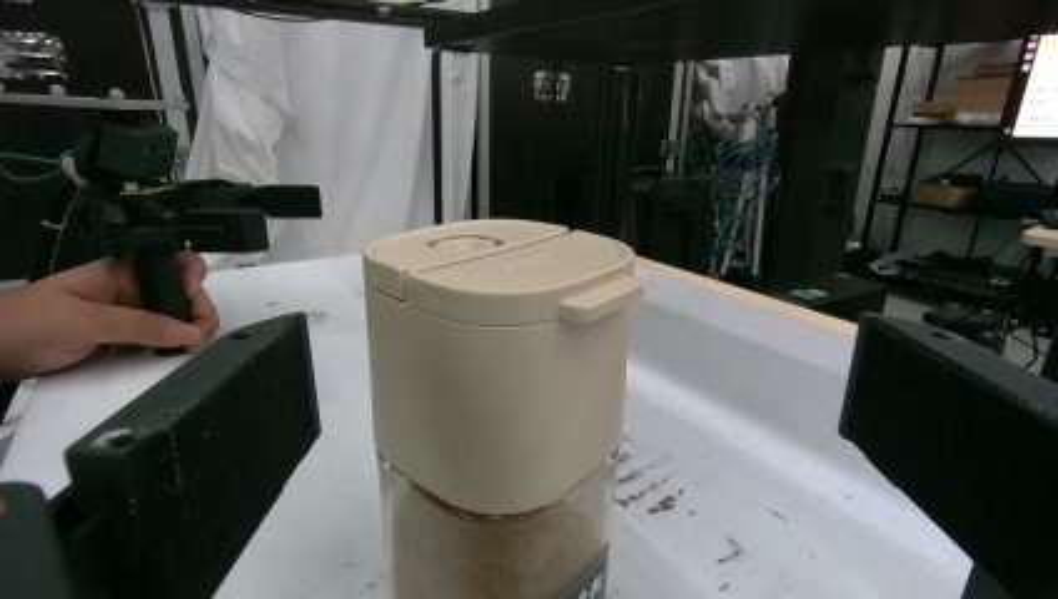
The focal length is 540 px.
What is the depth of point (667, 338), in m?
0.402
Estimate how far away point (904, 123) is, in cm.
257.3
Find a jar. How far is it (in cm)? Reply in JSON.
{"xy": [500, 375], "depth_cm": 11.0}
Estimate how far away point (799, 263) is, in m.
2.374
